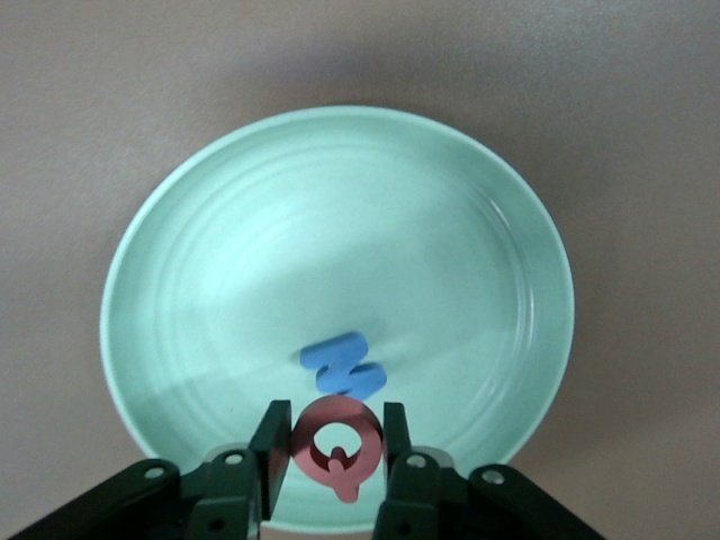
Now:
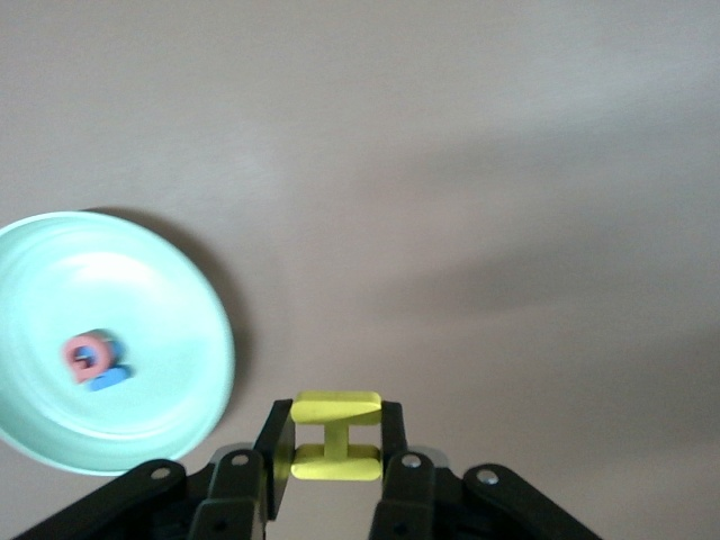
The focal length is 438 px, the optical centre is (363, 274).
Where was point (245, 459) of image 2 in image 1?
on the gripper
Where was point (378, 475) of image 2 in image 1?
moved
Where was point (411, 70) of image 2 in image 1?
out of view
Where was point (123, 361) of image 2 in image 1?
[369, 359]
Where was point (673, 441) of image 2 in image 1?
out of view
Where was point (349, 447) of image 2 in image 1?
moved
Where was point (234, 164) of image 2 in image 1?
[553, 0]
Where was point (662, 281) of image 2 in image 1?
out of view
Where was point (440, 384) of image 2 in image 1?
out of view
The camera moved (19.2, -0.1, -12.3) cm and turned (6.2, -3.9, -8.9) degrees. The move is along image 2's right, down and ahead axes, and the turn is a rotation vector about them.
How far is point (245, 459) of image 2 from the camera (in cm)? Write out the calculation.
In image 1: it moves with the camera, so can't triangulate
Depth by eye ≈ 11.6 cm
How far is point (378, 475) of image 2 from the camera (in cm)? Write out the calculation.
In image 1: it moved, so can't triangulate
Depth by eye ≈ 14.7 cm
